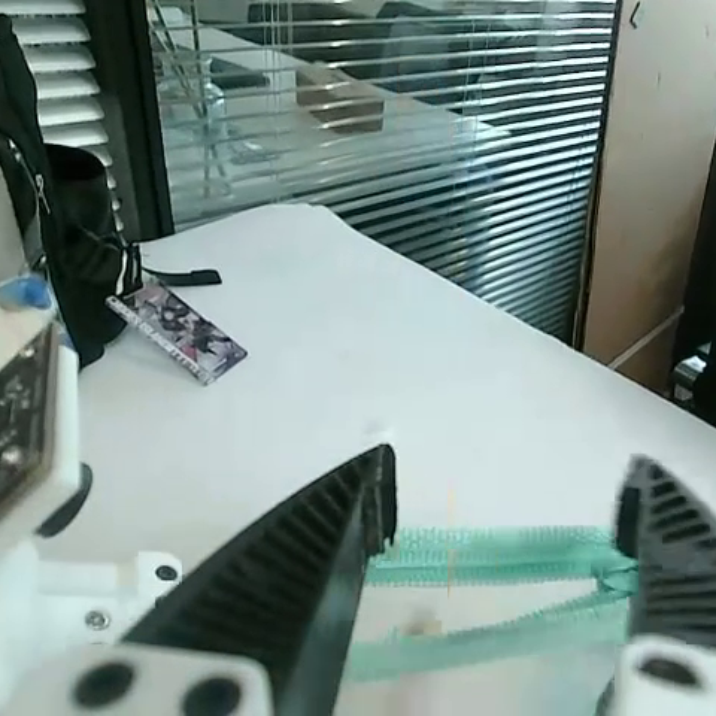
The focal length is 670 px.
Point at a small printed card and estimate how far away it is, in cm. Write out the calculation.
Pixel: (179, 333)
Edges: (132, 292), (227, 369)
Size in pixels = sqrt((227 - 132)^2 + (369 - 292)^2) = 122 px
Actual size ≈ 9.6 cm
Distance = focal length * actual size / size in pixels = 670 * 9.6 / 122 = 52.7 cm
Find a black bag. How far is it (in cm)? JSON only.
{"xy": [35, 196], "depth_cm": 42.1}
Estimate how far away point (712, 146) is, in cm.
124.5
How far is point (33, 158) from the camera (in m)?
0.42
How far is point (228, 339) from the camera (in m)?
0.54
